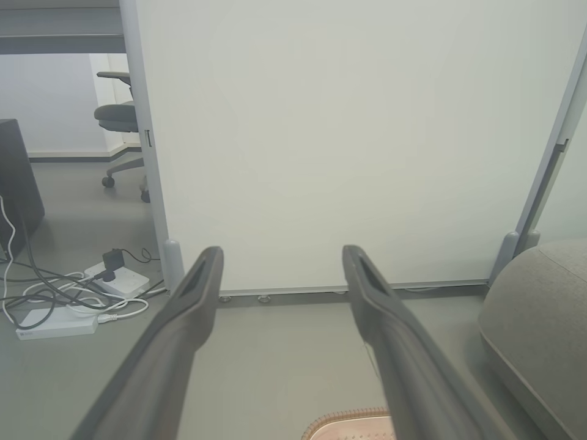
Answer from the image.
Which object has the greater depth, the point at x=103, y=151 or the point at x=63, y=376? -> the point at x=103, y=151
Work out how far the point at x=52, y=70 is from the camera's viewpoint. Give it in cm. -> 224.9 cm
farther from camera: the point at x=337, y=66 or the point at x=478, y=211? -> the point at x=478, y=211
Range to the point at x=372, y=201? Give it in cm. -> 76.2 cm
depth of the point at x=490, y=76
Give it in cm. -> 67.0 cm
